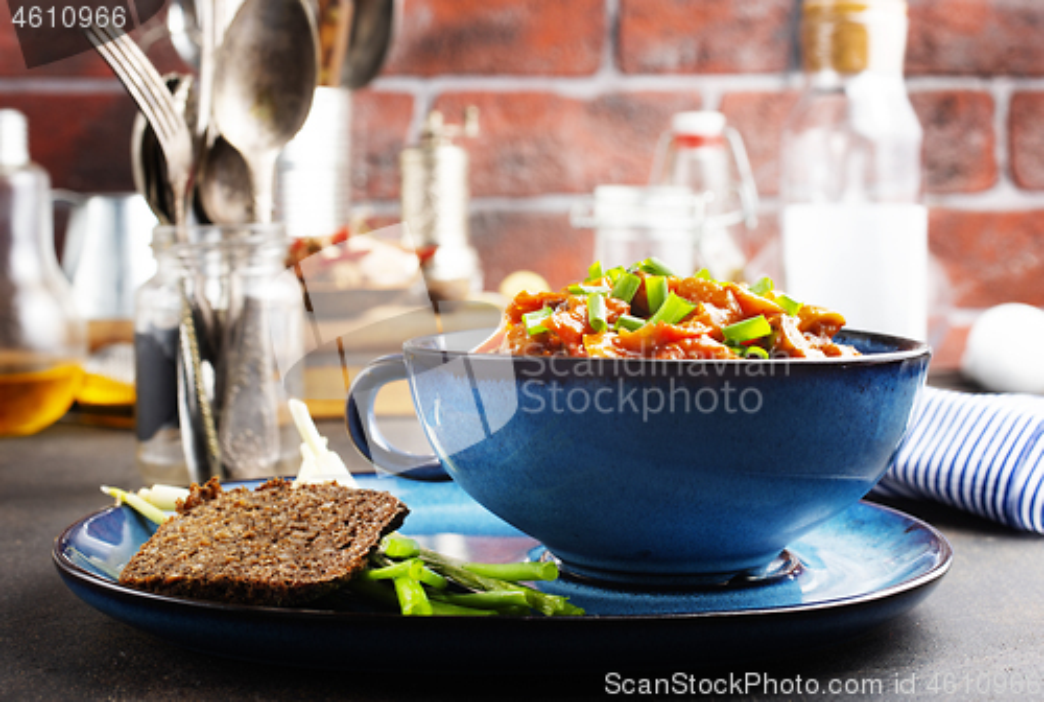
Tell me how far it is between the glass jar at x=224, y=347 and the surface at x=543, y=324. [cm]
22.3 cm
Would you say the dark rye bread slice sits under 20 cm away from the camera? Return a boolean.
False
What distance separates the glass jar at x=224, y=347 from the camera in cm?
68.2 cm
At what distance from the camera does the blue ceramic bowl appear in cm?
45.9 cm
